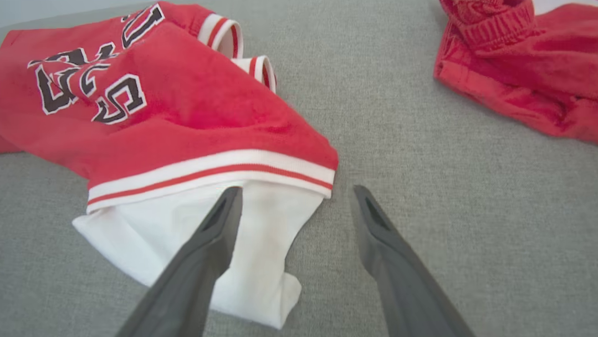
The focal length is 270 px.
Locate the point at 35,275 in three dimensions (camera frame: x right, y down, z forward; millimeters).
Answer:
(-170, 69, 170)

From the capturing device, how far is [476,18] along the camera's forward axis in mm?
165

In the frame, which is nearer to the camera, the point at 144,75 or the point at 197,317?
the point at 197,317

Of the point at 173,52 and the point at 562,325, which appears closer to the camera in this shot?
the point at 562,325

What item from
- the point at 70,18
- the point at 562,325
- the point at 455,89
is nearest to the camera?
the point at 562,325

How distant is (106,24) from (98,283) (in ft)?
0.768

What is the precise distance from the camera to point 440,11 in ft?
0.813

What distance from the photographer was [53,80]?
21.6 cm

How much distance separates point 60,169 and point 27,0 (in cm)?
65.8

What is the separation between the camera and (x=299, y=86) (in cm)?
21.2

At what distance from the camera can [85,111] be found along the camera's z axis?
0.208 meters

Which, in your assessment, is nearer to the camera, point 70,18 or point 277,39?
point 277,39

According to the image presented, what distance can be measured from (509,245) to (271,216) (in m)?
0.125

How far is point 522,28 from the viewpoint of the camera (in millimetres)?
153

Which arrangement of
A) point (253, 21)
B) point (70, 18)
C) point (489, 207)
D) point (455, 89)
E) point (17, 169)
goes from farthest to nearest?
point (70, 18) > point (253, 21) > point (17, 169) > point (455, 89) > point (489, 207)

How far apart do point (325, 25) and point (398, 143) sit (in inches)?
5.97

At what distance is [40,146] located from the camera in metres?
0.183

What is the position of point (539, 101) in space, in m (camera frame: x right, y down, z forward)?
(0.156, -0.044, 0.168)

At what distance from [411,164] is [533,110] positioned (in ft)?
0.292

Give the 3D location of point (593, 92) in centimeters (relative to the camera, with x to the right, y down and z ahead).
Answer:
(17.5, -4.5, 14.9)

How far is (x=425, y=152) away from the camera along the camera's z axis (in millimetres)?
168

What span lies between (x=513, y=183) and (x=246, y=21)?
274 millimetres

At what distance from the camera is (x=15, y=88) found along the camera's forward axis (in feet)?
0.776
